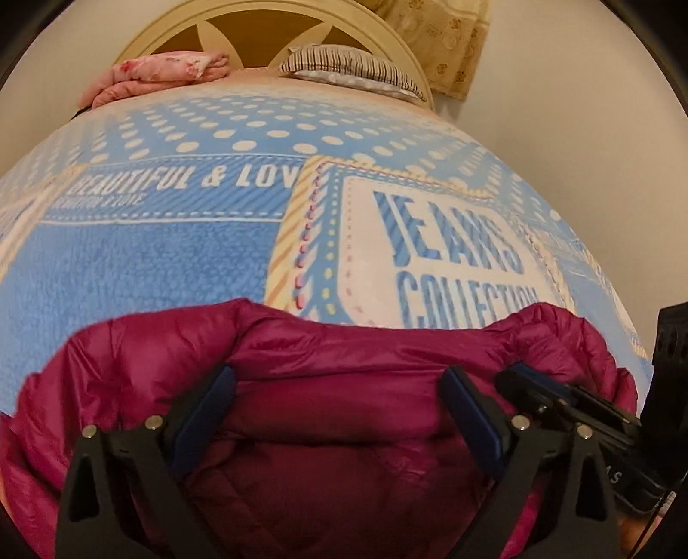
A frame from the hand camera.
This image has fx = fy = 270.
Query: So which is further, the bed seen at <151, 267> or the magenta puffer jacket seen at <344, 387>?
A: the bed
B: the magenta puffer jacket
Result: A: the bed
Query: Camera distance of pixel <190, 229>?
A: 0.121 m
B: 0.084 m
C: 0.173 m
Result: C: 0.173 m
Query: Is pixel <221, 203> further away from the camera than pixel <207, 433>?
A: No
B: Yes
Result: B: Yes
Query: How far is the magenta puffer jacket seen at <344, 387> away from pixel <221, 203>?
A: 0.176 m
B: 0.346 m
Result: A: 0.176 m
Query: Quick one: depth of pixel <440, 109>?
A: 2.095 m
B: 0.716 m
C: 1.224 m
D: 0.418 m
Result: C: 1.224 m
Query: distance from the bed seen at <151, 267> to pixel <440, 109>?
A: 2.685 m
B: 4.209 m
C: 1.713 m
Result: C: 1.713 m
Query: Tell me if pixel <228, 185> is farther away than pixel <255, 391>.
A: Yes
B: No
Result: A: Yes
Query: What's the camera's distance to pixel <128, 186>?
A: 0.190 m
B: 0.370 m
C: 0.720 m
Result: A: 0.190 m
